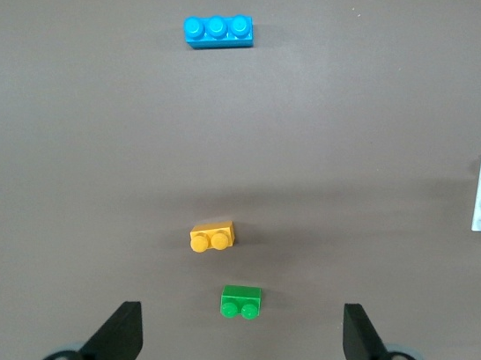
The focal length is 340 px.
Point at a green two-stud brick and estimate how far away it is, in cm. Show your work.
Location: (241, 300)
Opposite edges: (220, 301), (261, 303)
Size in the image = √((261 − 220)² + (303 − 301)²) = 41 px
True size ≈ 6.4 cm
Distance = focal length × true size ÷ size in the image = 340 × 6.4 ÷ 41 = 53.1 cm
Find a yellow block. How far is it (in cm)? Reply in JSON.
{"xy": [212, 237], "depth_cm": 52.1}
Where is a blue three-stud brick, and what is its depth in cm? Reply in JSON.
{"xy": [218, 31], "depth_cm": 45.5}
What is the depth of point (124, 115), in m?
0.528
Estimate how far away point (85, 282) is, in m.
0.579
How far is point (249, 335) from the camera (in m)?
0.597
